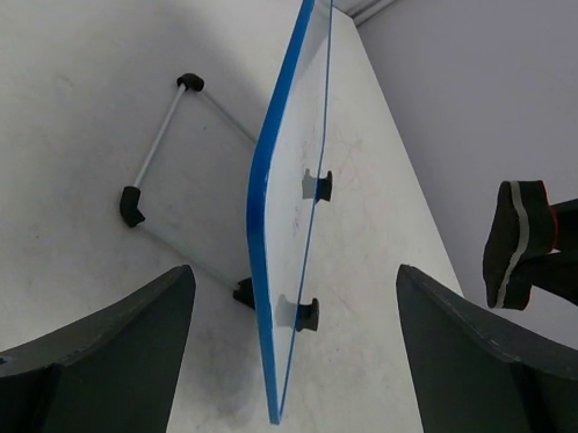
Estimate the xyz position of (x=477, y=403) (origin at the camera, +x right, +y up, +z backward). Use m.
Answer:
(0.035, -0.034, -0.082)

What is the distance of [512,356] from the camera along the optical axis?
7.5 cm

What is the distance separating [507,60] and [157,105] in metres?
0.64

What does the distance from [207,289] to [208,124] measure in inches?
5.61

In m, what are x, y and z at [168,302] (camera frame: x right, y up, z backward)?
(-0.032, -0.023, -0.122)

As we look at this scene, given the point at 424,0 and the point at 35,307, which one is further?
the point at 424,0

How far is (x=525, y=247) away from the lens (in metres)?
0.21

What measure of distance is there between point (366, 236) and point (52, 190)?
37.7 cm

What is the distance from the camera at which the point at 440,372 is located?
0.10 m

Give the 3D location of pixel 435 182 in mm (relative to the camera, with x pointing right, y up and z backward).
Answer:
(267, 61, -823)

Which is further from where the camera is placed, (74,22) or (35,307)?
(74,22)

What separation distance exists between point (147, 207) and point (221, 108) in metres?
0.14

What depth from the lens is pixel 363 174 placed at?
616mm

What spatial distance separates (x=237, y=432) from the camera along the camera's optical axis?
0.29 metres

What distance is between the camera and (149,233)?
291mm

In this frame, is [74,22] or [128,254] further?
[74,22]

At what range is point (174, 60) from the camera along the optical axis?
14.74 inches

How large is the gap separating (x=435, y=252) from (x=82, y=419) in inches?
28.37

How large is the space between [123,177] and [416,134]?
0.65 meters

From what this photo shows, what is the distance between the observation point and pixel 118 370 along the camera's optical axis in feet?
0.29

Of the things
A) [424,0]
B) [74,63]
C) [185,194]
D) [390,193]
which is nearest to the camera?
[74,63]

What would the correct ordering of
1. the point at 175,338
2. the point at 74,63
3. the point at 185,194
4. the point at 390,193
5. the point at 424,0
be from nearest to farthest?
the point at 175,338
the point at 74,63
the point at 185,194
the point at 390,193
the point at 424,0

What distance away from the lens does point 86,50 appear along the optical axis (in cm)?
30.4
